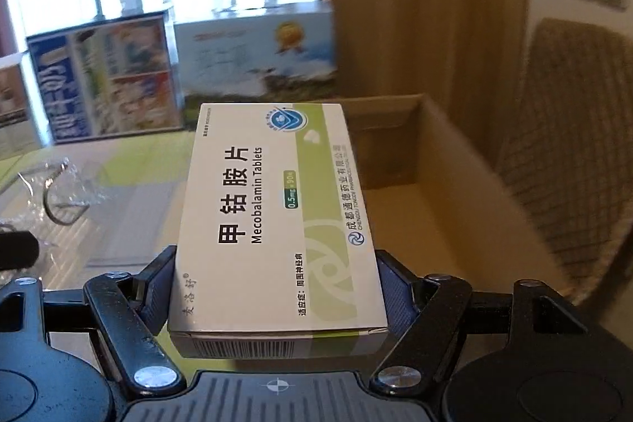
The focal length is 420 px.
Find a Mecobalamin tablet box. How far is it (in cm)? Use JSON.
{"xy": [278, 217], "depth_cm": 13.7}
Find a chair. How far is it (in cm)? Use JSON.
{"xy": [590, 150], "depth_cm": 58.2}
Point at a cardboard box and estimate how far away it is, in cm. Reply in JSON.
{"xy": [440, 184], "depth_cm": 44.9}
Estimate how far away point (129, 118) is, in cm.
73.7
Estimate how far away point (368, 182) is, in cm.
53.7
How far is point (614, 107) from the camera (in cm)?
51.9
